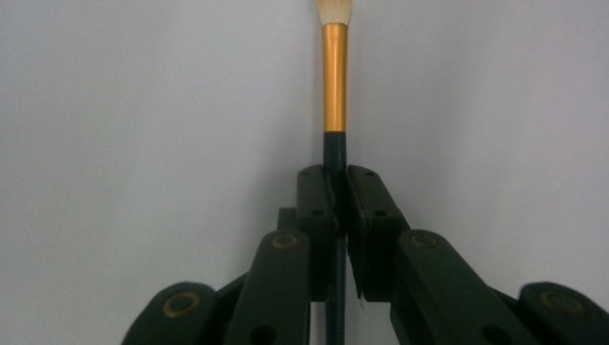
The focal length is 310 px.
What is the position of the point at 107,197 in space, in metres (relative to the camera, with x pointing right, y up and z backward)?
(-0.065, -0.008, -0.101)

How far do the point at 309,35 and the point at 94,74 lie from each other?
0.235 ft

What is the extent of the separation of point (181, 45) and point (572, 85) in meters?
0.144

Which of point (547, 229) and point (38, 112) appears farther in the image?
point (547, 229)

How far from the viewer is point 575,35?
4.65 inches

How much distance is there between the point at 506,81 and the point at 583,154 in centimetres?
4.3

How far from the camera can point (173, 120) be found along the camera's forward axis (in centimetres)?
10.3

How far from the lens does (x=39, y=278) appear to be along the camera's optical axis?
3.92 inches

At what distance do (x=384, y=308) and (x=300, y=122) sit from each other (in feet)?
0.238

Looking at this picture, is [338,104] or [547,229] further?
[547,229]

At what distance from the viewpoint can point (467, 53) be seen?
0.113m

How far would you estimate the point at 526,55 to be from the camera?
0.116 metres

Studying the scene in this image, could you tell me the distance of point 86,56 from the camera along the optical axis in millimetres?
99

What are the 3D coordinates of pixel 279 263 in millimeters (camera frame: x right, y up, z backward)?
(-5, -18, -61)

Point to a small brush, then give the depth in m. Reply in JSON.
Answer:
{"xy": [333, 86], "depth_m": 0.092}

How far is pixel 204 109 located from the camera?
0.341 feet

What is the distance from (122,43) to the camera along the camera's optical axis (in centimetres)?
10.0

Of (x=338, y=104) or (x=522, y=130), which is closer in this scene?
(x=338, y=104)
